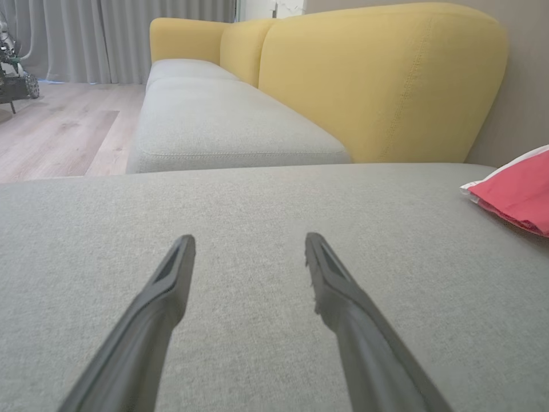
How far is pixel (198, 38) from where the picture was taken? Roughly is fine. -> ~239 cm
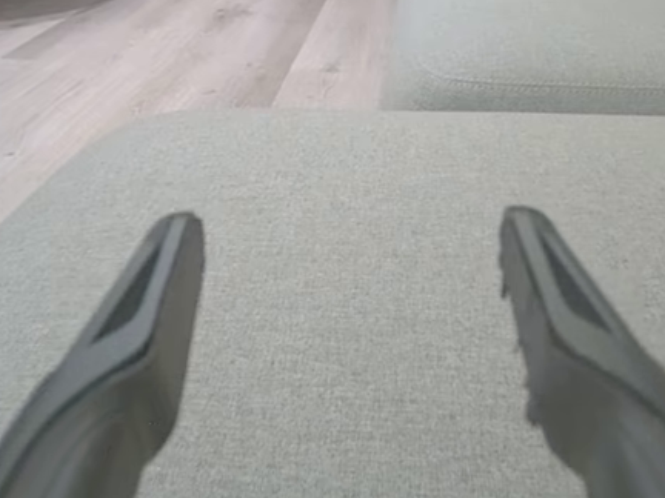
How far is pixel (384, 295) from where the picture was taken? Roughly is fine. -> ~37 cm
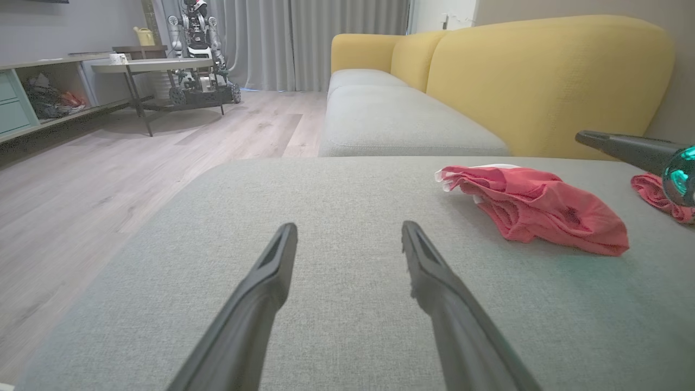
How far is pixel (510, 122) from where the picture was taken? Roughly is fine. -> ~82 cm
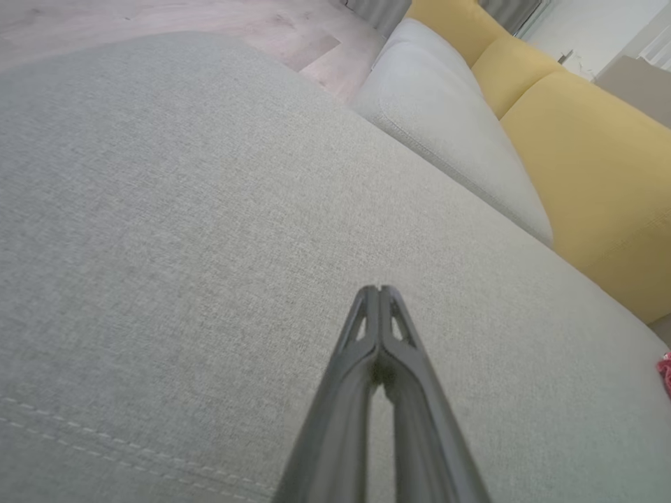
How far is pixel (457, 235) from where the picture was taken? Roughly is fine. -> ~36 cm
